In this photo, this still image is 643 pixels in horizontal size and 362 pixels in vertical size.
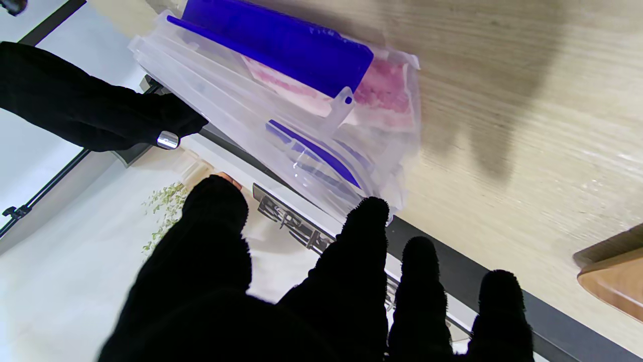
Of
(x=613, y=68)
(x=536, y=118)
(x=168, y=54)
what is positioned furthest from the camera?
(x=168, y=54)

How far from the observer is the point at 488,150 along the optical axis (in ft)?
0.542

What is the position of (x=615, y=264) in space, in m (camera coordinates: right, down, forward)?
(0.179, 0.052, 0.168)

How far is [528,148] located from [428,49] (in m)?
0.074

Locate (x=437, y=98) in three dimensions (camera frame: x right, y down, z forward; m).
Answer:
(0.061, -0.047, 0.154)

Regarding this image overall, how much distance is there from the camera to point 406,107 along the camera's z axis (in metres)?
0.165

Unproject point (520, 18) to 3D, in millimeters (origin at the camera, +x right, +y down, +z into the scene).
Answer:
(64, -54, 90)

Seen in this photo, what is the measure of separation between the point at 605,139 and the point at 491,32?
0.065m

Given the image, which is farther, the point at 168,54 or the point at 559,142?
the point at 168,54

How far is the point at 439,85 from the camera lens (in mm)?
144

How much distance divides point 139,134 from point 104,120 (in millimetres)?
26

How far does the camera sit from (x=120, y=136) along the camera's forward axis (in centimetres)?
23.7

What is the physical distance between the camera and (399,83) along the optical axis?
15.4 centimetres

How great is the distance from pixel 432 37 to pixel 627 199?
0.123 meters

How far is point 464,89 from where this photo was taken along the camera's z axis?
5.32 inches

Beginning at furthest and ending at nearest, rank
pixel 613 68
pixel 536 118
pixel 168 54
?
1. pixel 168 54
2. pixel 536 118
3. pixel 613 68

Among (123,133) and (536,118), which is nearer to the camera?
(536,118)

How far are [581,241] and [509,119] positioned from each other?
12.0 cm

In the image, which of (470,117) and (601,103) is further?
(470,117)

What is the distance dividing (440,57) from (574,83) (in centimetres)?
5.2

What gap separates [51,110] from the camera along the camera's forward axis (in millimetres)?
214

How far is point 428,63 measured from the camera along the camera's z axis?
13.5cm

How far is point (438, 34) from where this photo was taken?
4.59 inches
